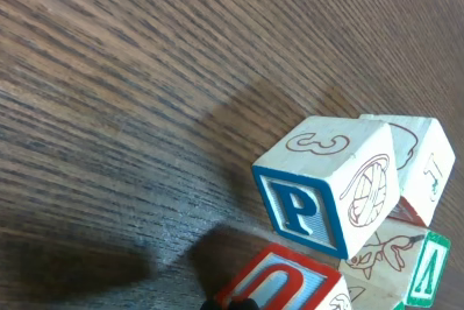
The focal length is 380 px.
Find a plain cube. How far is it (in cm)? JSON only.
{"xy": [423, 153], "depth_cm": 12.6}
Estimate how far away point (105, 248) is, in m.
0.090
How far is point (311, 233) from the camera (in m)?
0.114
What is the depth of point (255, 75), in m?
0.111
